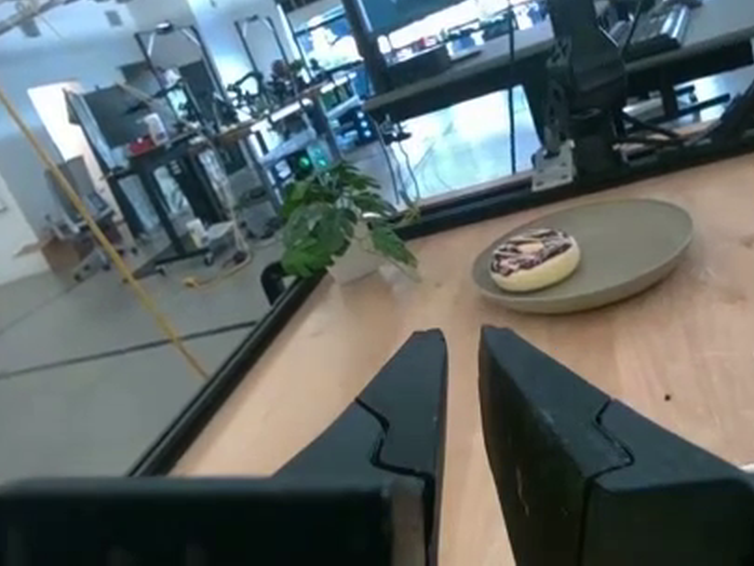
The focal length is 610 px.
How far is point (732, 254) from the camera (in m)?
0.480
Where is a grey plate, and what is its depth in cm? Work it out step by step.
Location: (632, 233)
Edge pixels: (475, 284), (690, 230)
Apparent span = sqrt((690 - 475)**2 + (284 - 230)**2) = 222 px
Physical span ~ 18.9 cm
Depth = focal length * physical span / apparent span = 610 * 18.9 / 222 = 51.9 cm
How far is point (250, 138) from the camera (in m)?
4.321
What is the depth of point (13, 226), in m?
5.059
